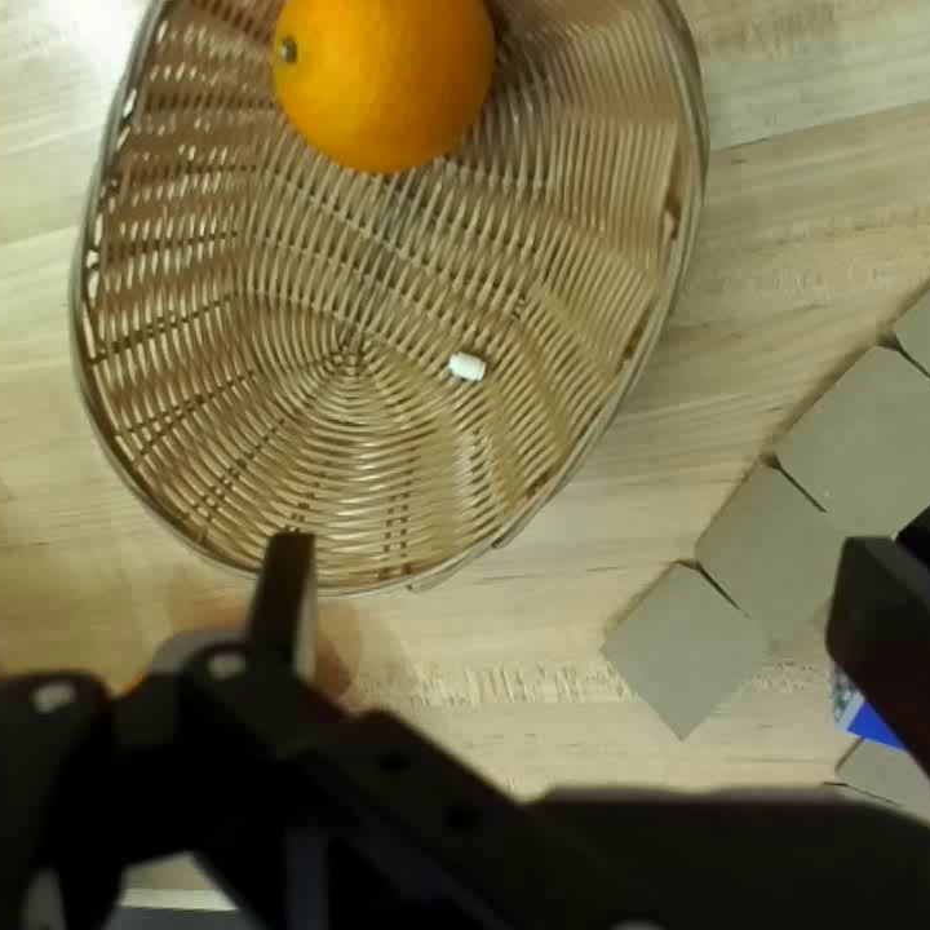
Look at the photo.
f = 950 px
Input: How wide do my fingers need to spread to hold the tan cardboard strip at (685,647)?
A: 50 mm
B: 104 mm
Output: A: 50 mm
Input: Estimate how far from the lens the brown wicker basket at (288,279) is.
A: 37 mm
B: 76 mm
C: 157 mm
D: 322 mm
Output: D: 322 mm
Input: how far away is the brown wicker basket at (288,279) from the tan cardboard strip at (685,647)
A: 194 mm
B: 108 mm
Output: A: 194 mm
